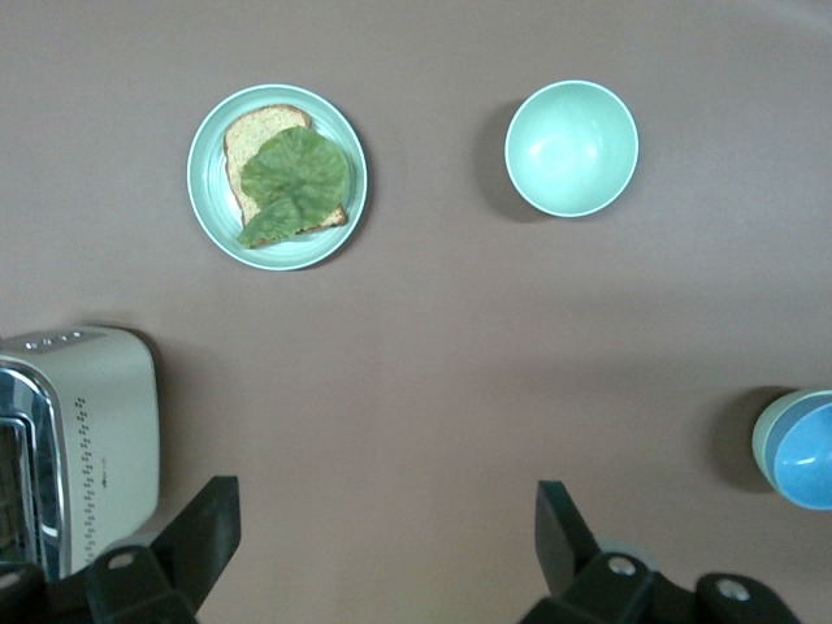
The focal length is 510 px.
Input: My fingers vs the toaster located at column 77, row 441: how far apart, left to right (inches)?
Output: For the toaster located at column 77, row 441: 12 inches left.
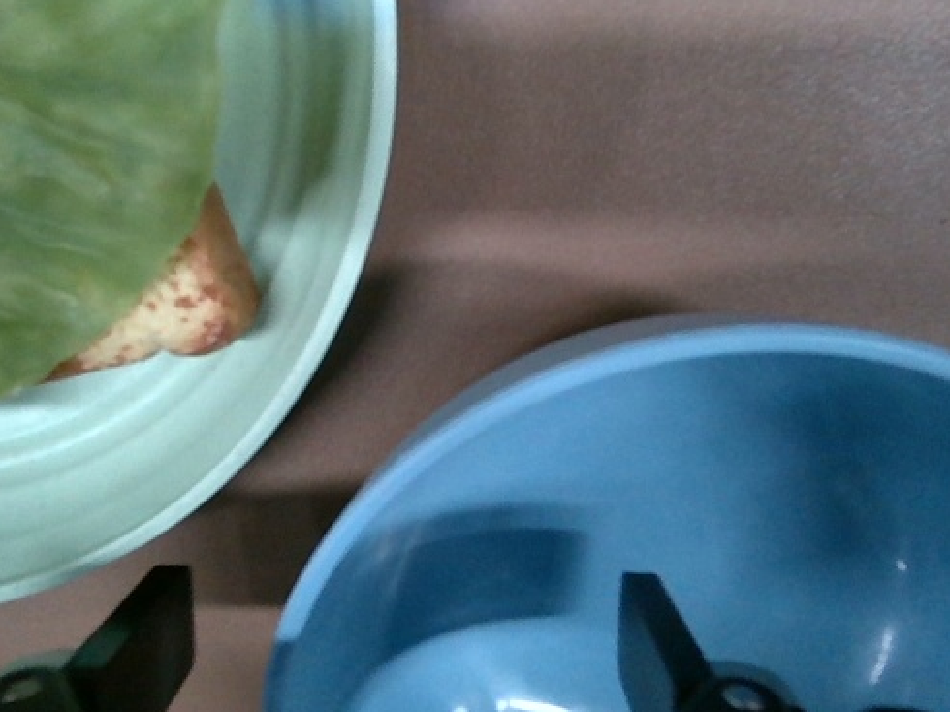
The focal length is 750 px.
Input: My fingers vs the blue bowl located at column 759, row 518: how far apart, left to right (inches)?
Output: For the blue bowl located at column 759, row 518: 3 inches right.
